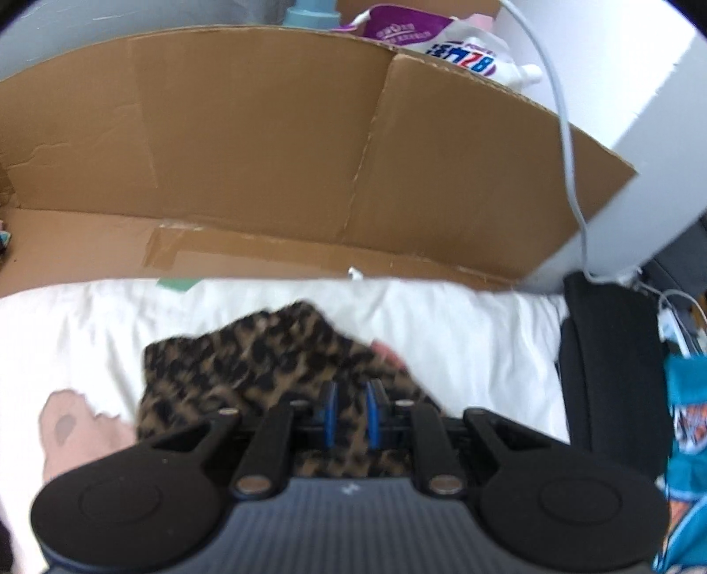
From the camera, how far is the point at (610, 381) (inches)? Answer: The camera is 10.6 in from the point at (610, 381).
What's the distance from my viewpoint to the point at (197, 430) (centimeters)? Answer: About 8.0 cm.
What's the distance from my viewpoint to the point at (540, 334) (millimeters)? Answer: The depth is 296 mm.
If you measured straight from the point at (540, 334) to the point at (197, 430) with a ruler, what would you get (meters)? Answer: ~0.323 m
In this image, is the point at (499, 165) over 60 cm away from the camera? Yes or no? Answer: no
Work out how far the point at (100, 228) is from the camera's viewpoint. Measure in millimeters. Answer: About 291 mm from the camera.
